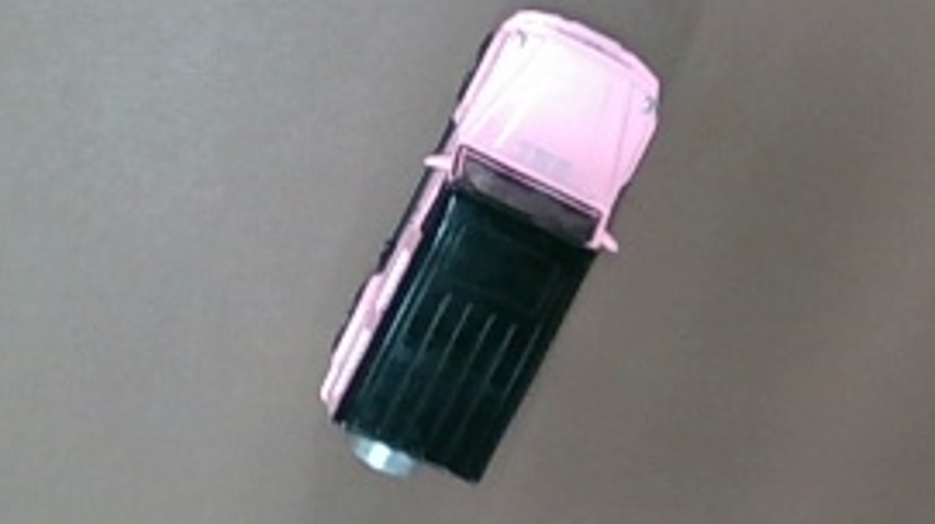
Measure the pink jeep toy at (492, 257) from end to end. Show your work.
Physical size ≈ 13.1 cm
Edge pixels: (386, 471), (602, 39)
Size in pixels = √((602 - 386)² + (471 - 39)²) = 483 px
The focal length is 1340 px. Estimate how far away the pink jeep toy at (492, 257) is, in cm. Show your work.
Distance from the camera = focal length · physical size / size in pixels = 1340 · 13.1 / 483 = 36.3 cm
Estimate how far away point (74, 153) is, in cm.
37.1
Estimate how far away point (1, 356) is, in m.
0.377
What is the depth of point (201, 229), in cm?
38.0
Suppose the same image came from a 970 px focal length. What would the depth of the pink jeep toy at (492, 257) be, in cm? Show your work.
Distance from the camera = focal length · physical size / size in pixels = 970 · 13.1 / 483 = 26.3 cm
